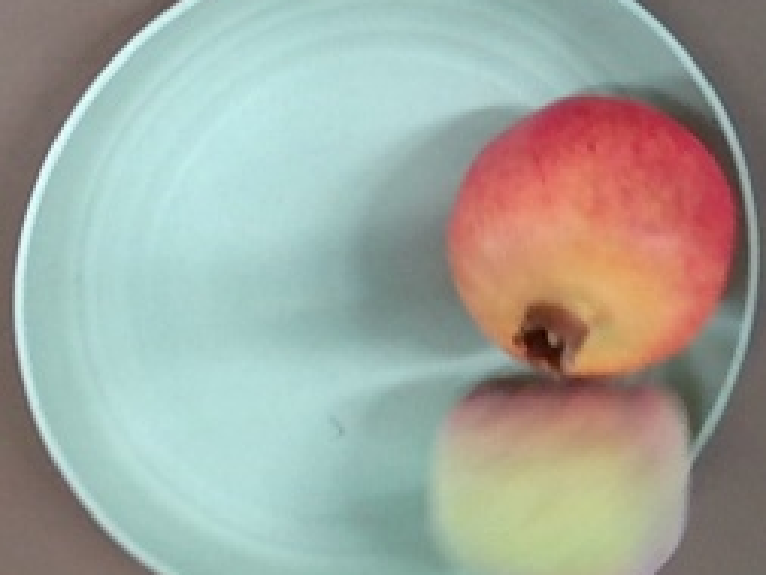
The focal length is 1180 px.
I need the width of the fruit near (594,219). A rough figure will do. Don't use digits. -> Eight centimetres
